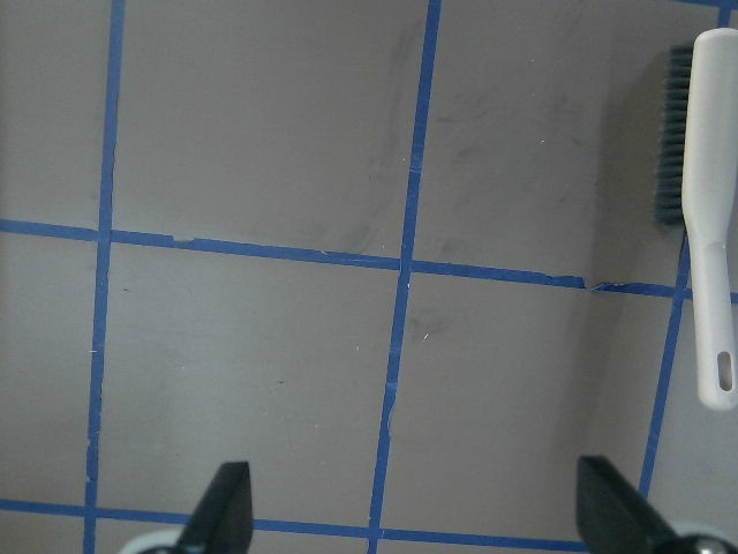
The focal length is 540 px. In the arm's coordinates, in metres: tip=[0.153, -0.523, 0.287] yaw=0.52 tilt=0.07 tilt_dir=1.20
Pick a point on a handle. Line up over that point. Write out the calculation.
Handle: pixel (710, 289)
Spot straight below the gripper: (369, 328)
Error right in the image ≈ 0.247 m
Error up in the image ≈ 0.030 m
Image right, in the arm's axes = (cos(yaw), sin(yaw)) = (cos(0.52), sin(0.52)) = (0.868, 0.497)
Image up, in the arm's axes = (-sin(yaw), cos(yaw)) = (-0.497, 0.868)
Move = error right × image right + error up × image up = 0.247 × (0.868, 0.497) + 0.030 × (-0.497, 0.868) = (0.199, 0.149) m
New position = tip + move = (0.153, -0.523) + (0.199, 0.149) = (0.352, -0.374) m
Distance to move = √(0.199² + 0.149²) = 0.249 m
Lined up to begin with (within 0.02 m)? 0.249 ≥ 0.02, so no
